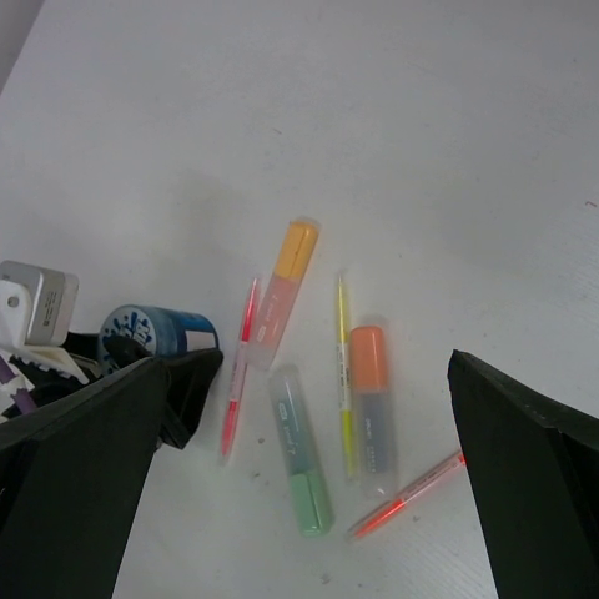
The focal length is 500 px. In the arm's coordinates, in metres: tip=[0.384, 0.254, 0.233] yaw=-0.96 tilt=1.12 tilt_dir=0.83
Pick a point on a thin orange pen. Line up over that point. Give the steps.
Thin orange pen: pixel (373, 521)
Spot straight below the gripper: (442, 386)
Offset right in the image ≈ -0.053 m
Offset up in the image ≈ -0.091 m
Image right, in the arm's axes = (cos(yaw), sin(yaw)) = (cos(-0.96), sin(-0.96)) = (0.574, -0.819)
Image up, in the arm's axes = (-sin(yaw), cos(yaw)) = (0.819, 0.574)
Move = offset right × image right + offset up × image up = -0.053 × (0.574, -0.819) + (-0.091) × (0.819, 0.574) = (-0.105, -0.009) m
New position = tip + move = (0.384, 0.254) + (-0.105, -0.009) = (0.279, 0.245) m
Length of the move = √((-0.105)² + (-0.009)²) = 0.105 m
Lined up already (within 0.02 m)? 0.105 ≥ 0.02, so no
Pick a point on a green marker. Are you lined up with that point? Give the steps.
Green marker: pixel (306, 481)
Spot straight below the gripper: (442, 386)
Offset right in the image ≈ -0.098 m
Offset up in the image ≈ -0.065 m
Image right, in the arm's axes = (cos(yaw), sin(yaw)) = (cos(-0.96), sin(-0.96)) = (0.574, -0.819)
Image up, in the arm's axes = (-sin(yaw), cos(yaw)) = (0.819, 0.574)
Move = offset right × image right + offset up × image up = -0.098 × (0.574, -0.819) + (-0.065) × (0.819, 0.574) = (-0.109, 0.043) m
New position = tip + move = (0.384, 0.254) + (-0.109, 0.043) = (0.275, 0.297) m
Length of the move = √((-0.109)² + 0.043²) = 0.117 m
Lined up (within 0.02 m)? 0.117 ≥ 0.02, so no
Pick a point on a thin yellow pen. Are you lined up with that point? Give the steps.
Thin yellow pen: pixel (342, 311)
Spot straight below the gripper: (442, 386)
Offset right in the image ≈ -0.069 m
Offset up in the image ≈ 0.055 m
Image right, in the arm's axes = (cos(yaw), sin(yaw)) = (cos(-0.96), sin(-0.96)) = (0.574, -0.819)
Image up, in the arm's axes = (-sin(yaw), cos(yaw)) = (0.819, 0.574)
Move = offset right × image right + offset up × image up = -0.069 × (0.574, -0.819) + 0.055 × (0.819, 0.574) = (0.005, 0.088) m
New position = tip + move = (0.384, 0.254) + (0.005, 0.088) = (0.389, 0.342) m
Length of the move = √(0.005² + 0.088²) = 0.088 m
Lined up (within 0.02 m)? 0.088 ≥ 0.02, so no
